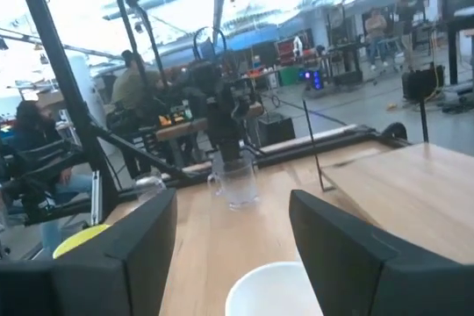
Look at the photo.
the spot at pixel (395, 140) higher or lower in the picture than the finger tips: higher
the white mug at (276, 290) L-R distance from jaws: 4.7cm right
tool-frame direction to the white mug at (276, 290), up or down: down
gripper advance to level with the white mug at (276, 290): 9.4cm
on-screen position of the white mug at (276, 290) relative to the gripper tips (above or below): below
